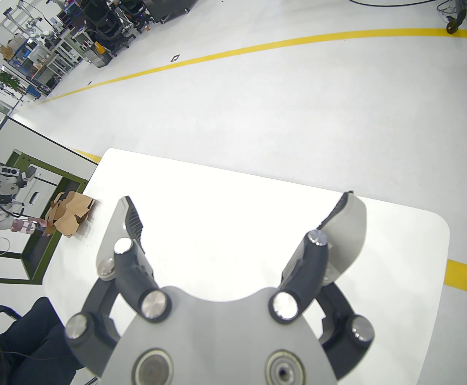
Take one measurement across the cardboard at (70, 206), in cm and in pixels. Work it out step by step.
True size ≈ 15.3 cm
Opposite edges: (60, 231), (76, 192)
Size in pixels = √((76 − 60)² + (231 − 192)²) = 42 px
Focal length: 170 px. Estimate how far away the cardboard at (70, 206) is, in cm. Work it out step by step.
Depth = focal length × true size / size in pixels = 170 × 15.3 / 42 = 61.9 cm
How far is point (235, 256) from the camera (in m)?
0.346
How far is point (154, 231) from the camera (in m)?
0.456
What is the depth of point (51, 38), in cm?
354.4
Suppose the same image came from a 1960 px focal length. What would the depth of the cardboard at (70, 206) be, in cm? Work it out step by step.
Depth = focal length × true size / size in pixels = 1960 × 15.3 / 42 = 714.0 cm
